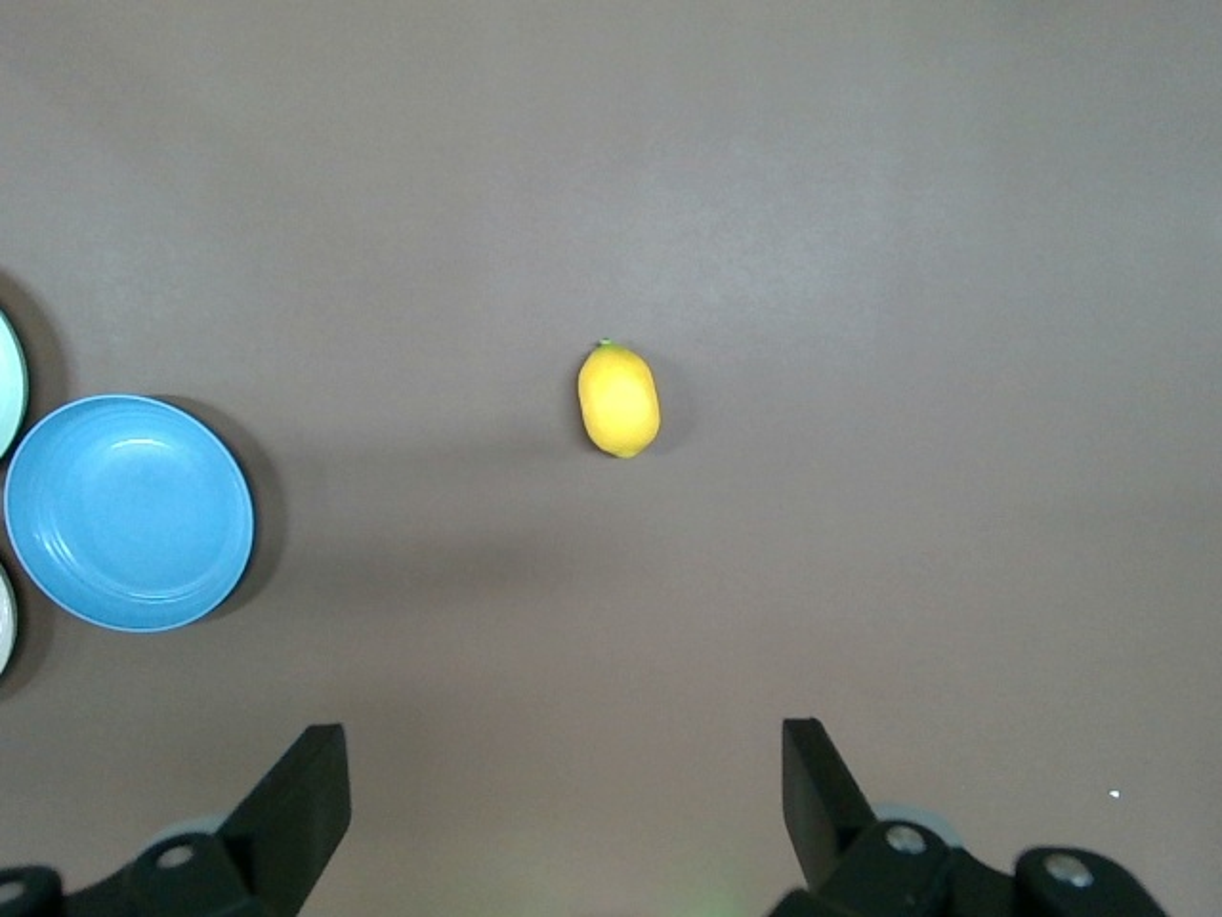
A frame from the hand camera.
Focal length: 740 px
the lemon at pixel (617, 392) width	59 mm
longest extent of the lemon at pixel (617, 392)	91 mm
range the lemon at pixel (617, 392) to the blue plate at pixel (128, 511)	423 mm
